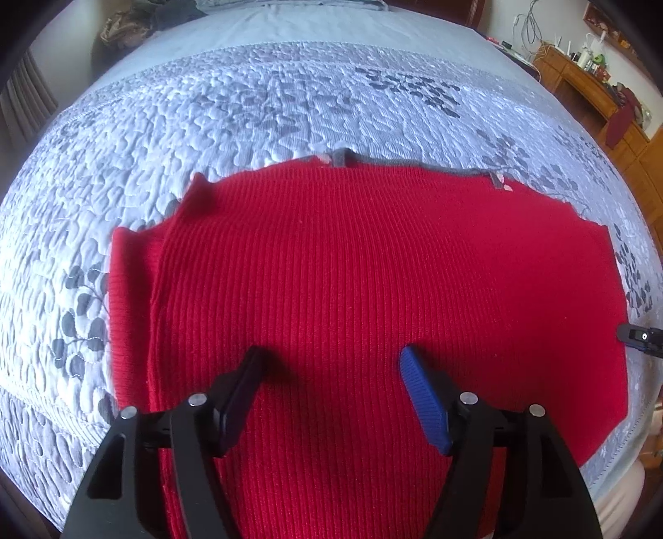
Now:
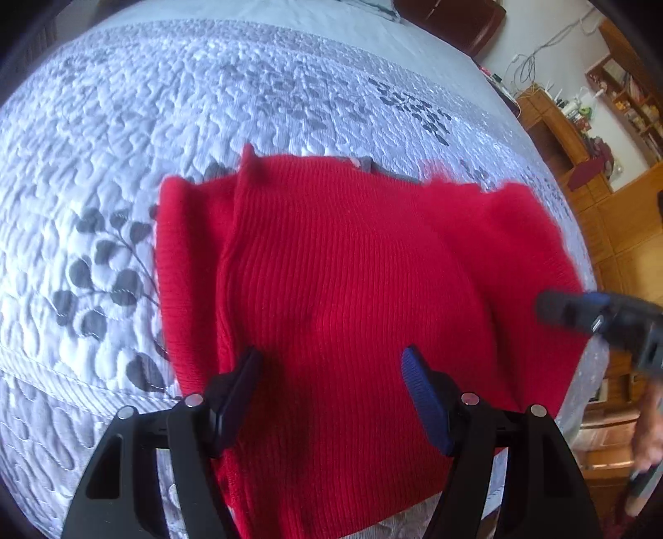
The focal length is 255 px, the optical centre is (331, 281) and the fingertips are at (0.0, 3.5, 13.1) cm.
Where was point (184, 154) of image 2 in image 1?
[149, 198]
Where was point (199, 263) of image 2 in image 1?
[137, 310]
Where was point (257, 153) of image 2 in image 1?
[213, 179]
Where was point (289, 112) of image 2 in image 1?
[257, 125]
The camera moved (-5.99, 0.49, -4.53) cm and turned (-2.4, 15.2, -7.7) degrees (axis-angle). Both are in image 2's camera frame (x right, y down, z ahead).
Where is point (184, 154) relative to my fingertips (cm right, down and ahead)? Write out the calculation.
Same point in image 1: (149, 198)
Lens distortion: too large to triangulate
Estimated depth ~ 16.2 cm
Right of the camera ~ -11.8 cm
Down from the camera ~ -10.3 cm
Offset = (right, down, depth) - fingertips = (-11.8, -10.3, 16.2) - (0.0, 3.5, 13.1) = (-11.8, -13.8, 3.1) cm
Between the fingers? no
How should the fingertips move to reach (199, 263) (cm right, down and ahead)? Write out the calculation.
Same point in image 1: (137, 310)
Lens distortion: too large to triangulate
Estimated depth ~ 11.9 cm
Right of the camera ~ -6.8 cm
Down from the camera ~ -1.0 cm
Offset = (right, down, depth) - fingertips = (-6.8, -1.0, 11.9) - (0.0, 3.5, 13.1) = (-6.8, -4.5, -1.2) cm
Between the fingers? no
